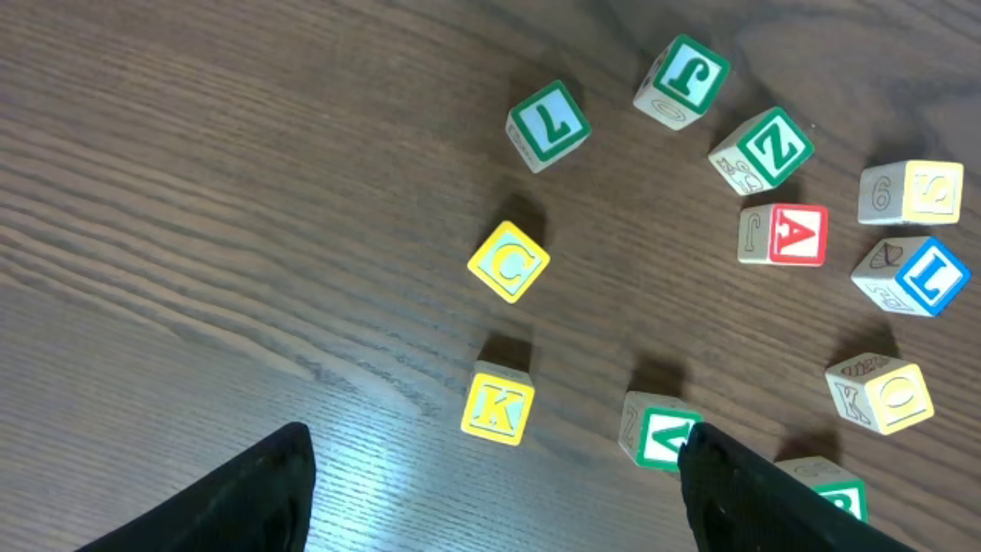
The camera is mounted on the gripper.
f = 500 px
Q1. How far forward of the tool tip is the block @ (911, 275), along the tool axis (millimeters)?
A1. 154 millimeters.

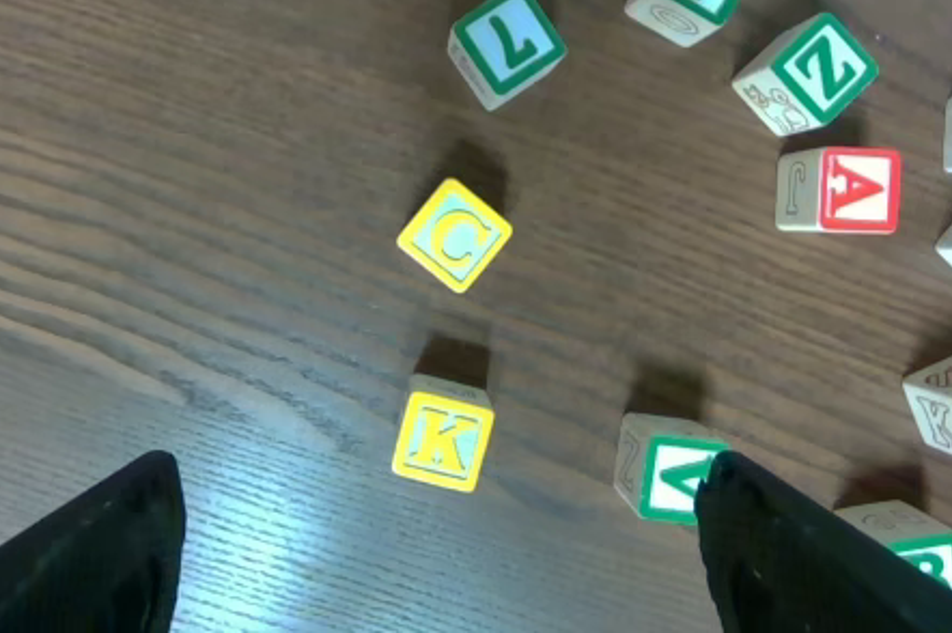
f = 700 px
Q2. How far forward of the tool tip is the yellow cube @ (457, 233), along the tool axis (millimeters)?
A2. 148 millimeters.

